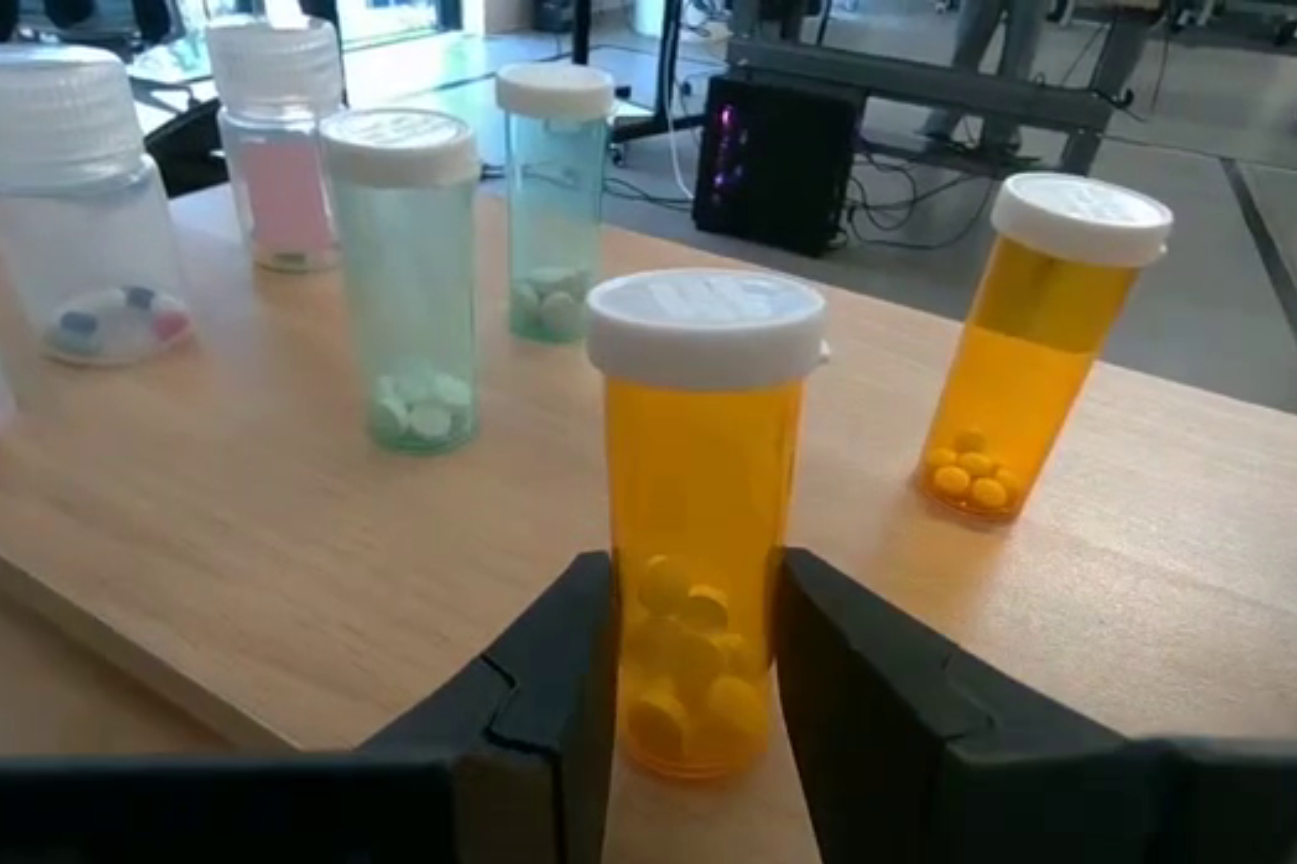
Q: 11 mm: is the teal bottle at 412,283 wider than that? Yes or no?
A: yes
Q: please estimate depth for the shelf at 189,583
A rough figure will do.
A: approximately 13 cm
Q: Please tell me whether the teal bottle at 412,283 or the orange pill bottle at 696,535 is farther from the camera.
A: the teal bottle
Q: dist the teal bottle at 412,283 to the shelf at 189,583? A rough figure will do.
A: approximately 6 cm
